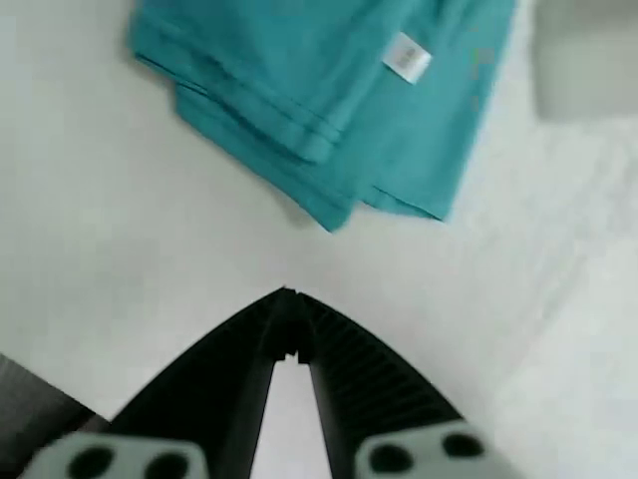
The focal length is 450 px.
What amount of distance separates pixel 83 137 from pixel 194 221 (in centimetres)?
7.3

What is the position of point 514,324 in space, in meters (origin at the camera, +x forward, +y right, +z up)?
(0.221, 0.096, -0.041)

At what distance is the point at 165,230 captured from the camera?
0.793ft

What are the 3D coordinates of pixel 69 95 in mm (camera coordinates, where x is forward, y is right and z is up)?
(235, -130, 75)

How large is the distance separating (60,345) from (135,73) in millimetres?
161

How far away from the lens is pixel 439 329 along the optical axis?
8.94 inches

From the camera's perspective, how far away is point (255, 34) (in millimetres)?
192

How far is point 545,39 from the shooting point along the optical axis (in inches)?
7.80

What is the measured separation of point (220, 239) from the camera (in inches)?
9.37

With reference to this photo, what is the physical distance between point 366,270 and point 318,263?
0.025 metres

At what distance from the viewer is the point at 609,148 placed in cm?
20.2

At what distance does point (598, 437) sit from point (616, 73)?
0.567ft

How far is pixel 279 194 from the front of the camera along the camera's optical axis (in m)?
0.229

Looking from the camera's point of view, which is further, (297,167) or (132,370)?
(132,370)

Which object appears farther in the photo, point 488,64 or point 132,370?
point 132,370

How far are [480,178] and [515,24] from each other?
0.223ft

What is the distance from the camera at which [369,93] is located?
0.187 metres

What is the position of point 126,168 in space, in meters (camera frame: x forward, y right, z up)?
(0.238, -0.102, 0.038)

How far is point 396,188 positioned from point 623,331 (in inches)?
5.05

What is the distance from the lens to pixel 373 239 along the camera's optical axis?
22.5 centimetres

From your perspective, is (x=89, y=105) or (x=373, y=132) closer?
(x=373, y=132)
